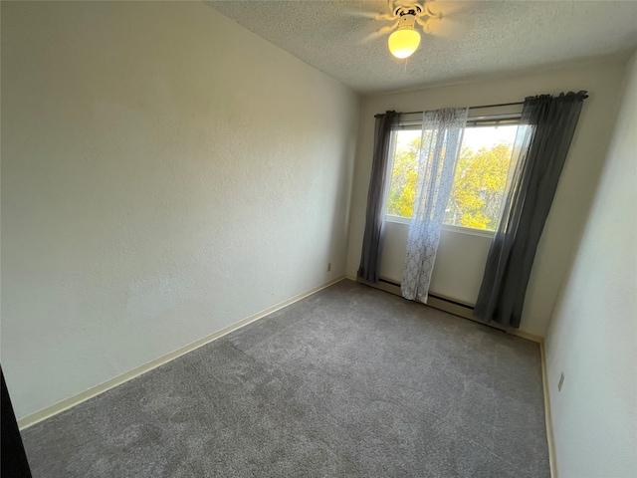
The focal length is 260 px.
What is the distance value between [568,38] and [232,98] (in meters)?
2.32

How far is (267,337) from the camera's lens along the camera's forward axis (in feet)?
7.41

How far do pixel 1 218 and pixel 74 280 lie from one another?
0.42m

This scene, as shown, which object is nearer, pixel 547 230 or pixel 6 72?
pixel 6 72

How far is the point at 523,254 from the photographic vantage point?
95.0 inches

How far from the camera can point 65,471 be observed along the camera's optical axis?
117cm

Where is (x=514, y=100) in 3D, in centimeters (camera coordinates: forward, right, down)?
(240, 180, -128)

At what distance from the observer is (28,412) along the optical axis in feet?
4.47

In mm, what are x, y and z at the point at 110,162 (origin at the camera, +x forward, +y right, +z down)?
(1448, -1157, -424)

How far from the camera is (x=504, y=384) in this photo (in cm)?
191

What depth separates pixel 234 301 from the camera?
7.58 feet

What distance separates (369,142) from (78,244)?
2993 millimetres

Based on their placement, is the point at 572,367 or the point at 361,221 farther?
the point at 361,221

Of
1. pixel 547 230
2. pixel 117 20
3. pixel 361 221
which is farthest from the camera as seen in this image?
pixel 361 221

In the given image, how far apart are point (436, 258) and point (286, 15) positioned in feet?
8.62

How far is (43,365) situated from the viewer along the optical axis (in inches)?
54.7

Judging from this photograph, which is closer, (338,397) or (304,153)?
(338,397)

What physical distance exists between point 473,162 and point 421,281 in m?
1.37

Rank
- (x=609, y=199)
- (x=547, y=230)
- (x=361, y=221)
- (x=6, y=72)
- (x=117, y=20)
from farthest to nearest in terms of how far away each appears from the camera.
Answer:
(x=361, y=221)
(x=547, y=230)
(x=609, y=199)
(x=117, y=20)
(x=6, y=72)

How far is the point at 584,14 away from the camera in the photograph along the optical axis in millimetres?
1478

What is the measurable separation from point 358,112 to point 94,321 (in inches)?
128

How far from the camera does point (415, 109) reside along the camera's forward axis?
9.60ft

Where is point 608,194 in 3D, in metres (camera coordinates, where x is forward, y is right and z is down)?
(1.68, 1.88, -0.29)
